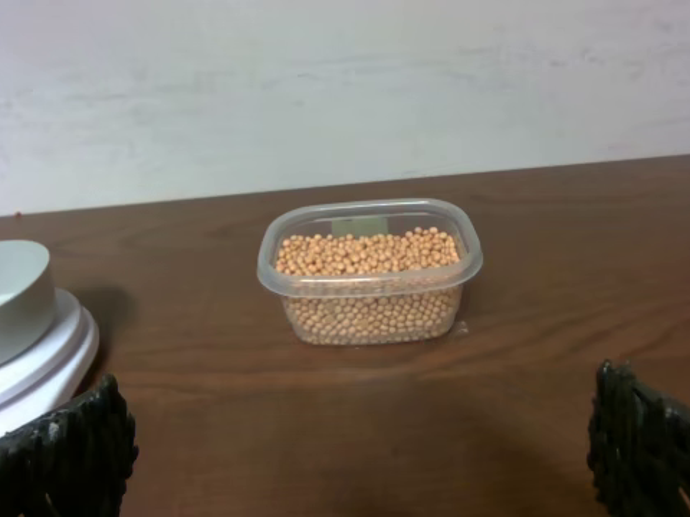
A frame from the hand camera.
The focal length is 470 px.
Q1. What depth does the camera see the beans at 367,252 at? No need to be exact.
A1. 36cm

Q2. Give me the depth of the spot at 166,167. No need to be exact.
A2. 60cm

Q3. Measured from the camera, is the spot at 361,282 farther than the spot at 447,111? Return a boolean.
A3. false

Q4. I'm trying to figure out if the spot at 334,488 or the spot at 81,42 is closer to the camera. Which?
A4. the spot at 334,488

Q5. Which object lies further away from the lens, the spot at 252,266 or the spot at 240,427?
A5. the spot at 252,266

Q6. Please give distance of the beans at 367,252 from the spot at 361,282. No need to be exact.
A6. 6cm

